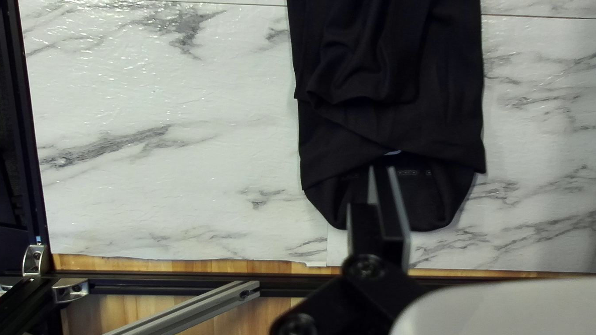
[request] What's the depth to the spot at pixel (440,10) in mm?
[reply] 441 mm
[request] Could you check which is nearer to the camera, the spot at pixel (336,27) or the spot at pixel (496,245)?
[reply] the spot at pixel (336,27)
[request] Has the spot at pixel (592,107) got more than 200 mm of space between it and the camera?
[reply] yes
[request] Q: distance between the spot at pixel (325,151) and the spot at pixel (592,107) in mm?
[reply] 285 mm
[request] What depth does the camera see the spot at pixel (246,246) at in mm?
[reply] 521 mm
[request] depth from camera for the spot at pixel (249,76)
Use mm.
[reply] 475 mm
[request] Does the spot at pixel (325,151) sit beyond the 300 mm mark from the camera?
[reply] yes
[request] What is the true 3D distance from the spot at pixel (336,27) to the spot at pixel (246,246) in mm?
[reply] 254 mm
